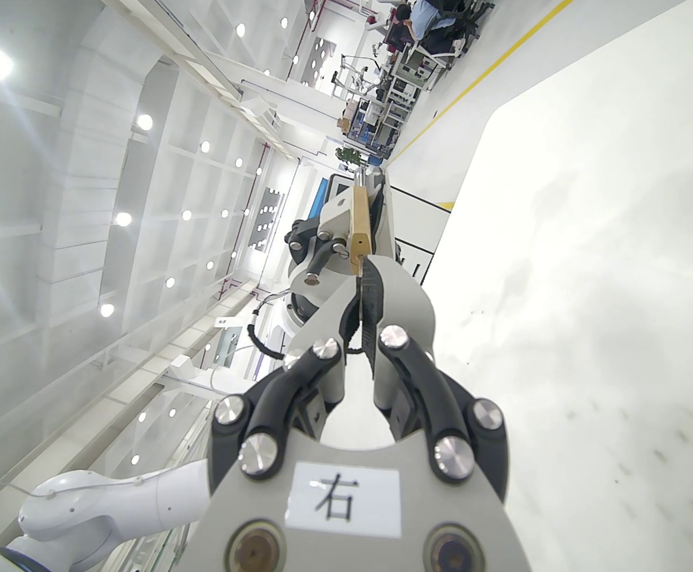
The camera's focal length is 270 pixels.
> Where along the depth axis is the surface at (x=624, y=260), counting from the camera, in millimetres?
186
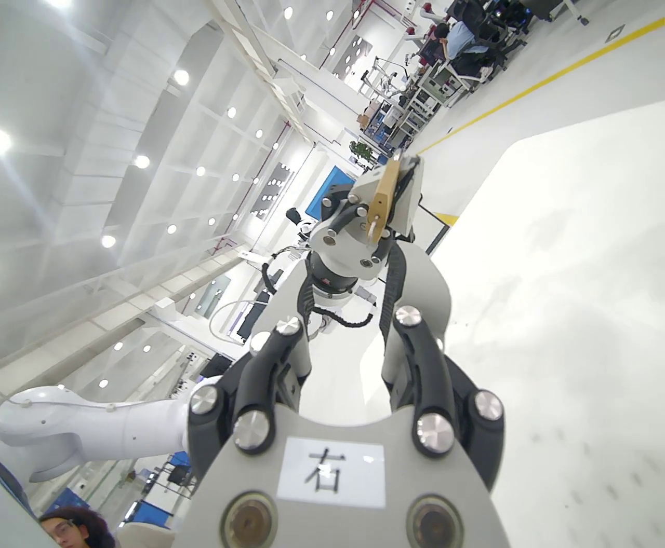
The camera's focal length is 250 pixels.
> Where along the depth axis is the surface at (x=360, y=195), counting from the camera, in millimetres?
173
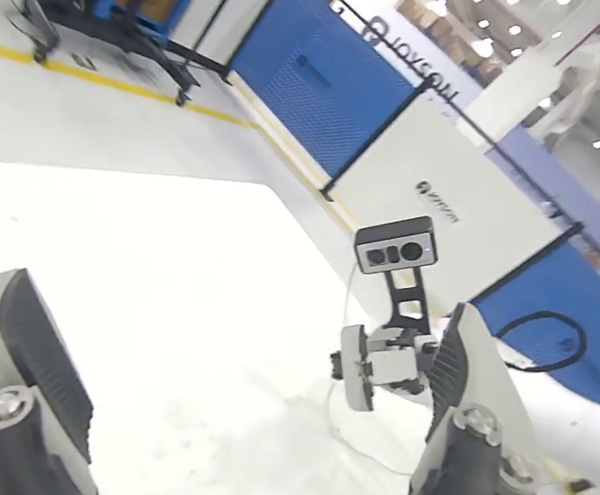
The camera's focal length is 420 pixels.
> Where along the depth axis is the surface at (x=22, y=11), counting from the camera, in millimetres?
2166
